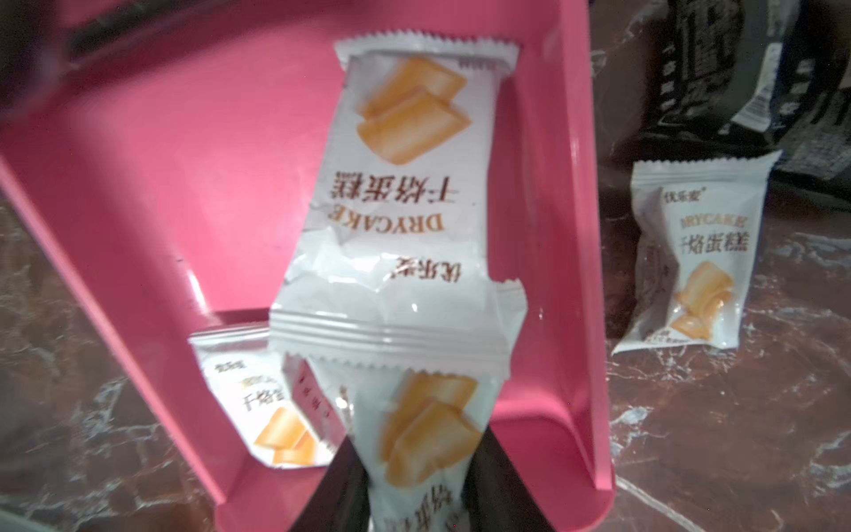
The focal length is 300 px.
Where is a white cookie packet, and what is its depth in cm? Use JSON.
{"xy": [264, 389], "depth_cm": 12.6}
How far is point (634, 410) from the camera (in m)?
0.154
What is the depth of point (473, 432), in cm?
6.7
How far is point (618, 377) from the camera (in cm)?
15.5
